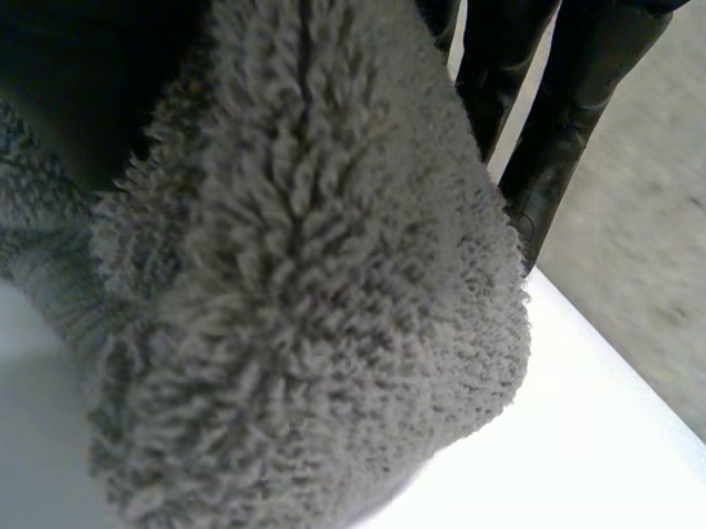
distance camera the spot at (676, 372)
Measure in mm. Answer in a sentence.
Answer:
In camera coordinates, the spot at (676, 372) has a depth of 547 millimetres.
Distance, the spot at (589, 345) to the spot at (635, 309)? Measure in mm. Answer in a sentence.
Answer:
A straight line from the spot at (589, 345) to the spot at (635, 309) would be 106 millimetres long.
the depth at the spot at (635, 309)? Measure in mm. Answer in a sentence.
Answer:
The picture puts the spot at (635, 309) at a depth of 568 millimetres.
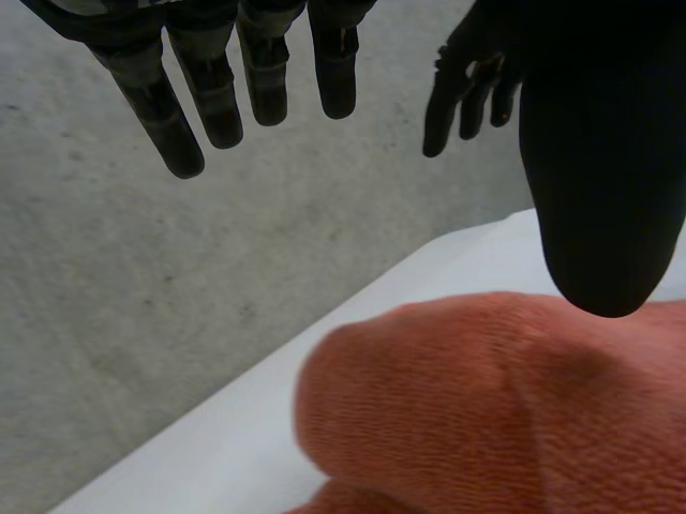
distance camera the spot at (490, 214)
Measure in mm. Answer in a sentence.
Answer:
In camera coordinates, the spot at (490, 214) has a depth of 1015 millimetres.
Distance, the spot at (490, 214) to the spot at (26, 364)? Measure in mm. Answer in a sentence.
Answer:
A straight line from the spot at (490, 214) to the spot at (26, 364) would be 925 millimetres long.
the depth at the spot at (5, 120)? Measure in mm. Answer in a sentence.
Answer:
The picture puts the spot at (5, 120) at a depth of 480 millimetres.
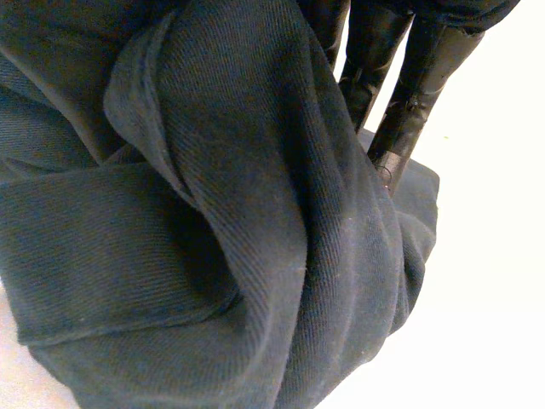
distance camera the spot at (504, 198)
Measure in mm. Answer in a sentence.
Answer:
In camera coordinates, the spot at (504, 198) has a depth of 515 millimetres.
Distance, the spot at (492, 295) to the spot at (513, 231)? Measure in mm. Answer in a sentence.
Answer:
A straight line from the spot at (492, 295) to the spot at (513, 231) would be 107 millimetres long.
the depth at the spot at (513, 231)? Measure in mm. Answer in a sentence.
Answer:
The picture puts the spot at (513, 231) at a depth of 512 millimetres.
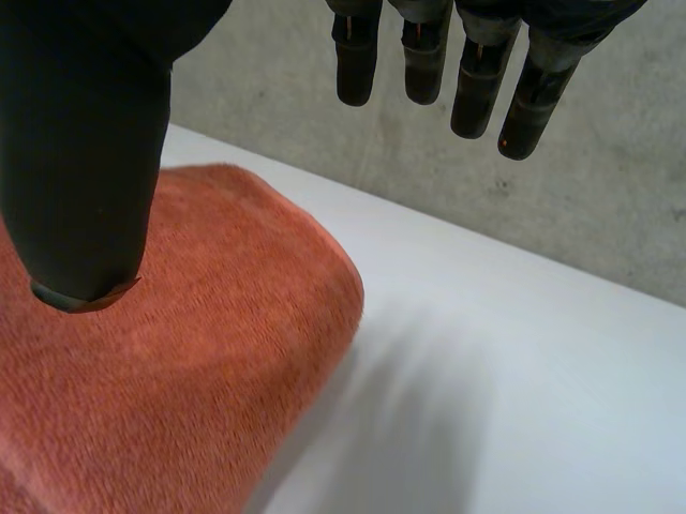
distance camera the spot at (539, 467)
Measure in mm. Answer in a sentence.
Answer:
In camera coordinates, the spot at (539, 467) has a depth of 238 millimetres.
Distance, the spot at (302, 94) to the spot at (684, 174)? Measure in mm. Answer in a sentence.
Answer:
A straight line from the spot at (302, 94) to the spot at (684, 174) would be 524 millimetres long.
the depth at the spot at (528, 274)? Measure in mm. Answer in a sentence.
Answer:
The picture puts the spot at (528, 274) at a depth of 509 millimetres.
